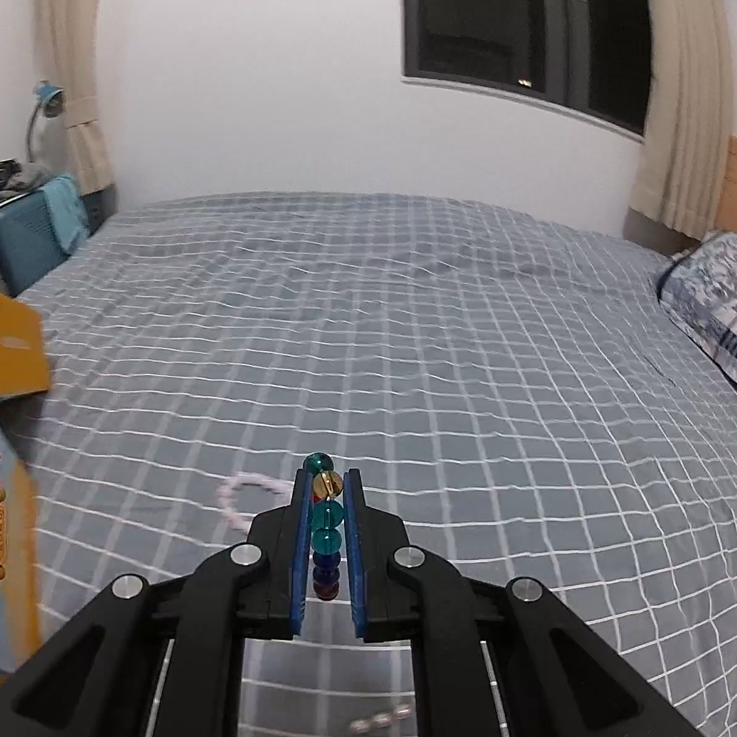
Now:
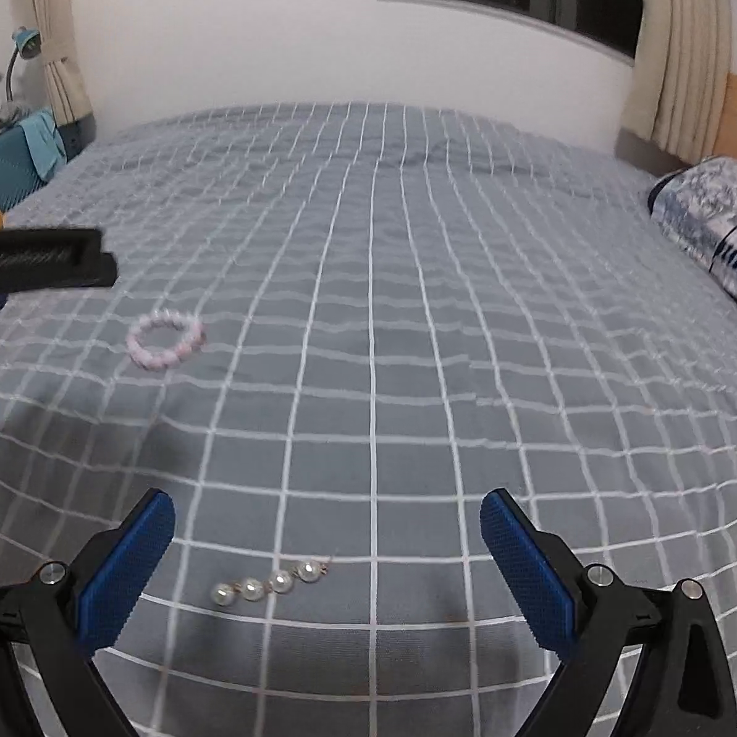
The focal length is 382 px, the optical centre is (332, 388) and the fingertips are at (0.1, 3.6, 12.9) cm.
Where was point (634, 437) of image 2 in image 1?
[644, 564]
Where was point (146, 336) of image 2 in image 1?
[238, 496]
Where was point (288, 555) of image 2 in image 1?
[406, 692]
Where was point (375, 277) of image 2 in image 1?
[439, 431]
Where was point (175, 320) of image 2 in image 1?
[266, 484]
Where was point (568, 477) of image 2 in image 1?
[596, 609]
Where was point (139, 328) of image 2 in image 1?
[231, 490]
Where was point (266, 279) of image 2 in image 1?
[342, 432]
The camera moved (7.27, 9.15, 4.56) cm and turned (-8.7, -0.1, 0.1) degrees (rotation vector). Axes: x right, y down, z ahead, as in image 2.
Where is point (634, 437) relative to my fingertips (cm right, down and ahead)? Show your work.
In image 1: (644, 564)
Lens distortion: too large to triangulate
Estimated depth ~ 22.2 cm
Right of the camera ~ 23.0 cm
Down from the camera ~ 3.7 cm
Offset = (right, down, depth) - fingertips = (23.0, 3.7, 22.2) - (0.1, 3.6, 12.9) = (22.9, 0.1, 9.3) cm
Between the fingers? no
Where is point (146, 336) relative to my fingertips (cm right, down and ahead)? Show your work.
In image 1: (238, 496)
Lens distortion: too large to triangulate
Estimated depth ~ 29.3 cm
Right of the camera ~ -15.7 cm
Down from the camera ~ -4.4 cm
Offset = (right, down, depth) - fingertips = (-15.7, -4.4, 29.3) - (0.1, 3.6, 12.9) = (-15.8, -8.0, 16.4) cm
Between the fingers? no
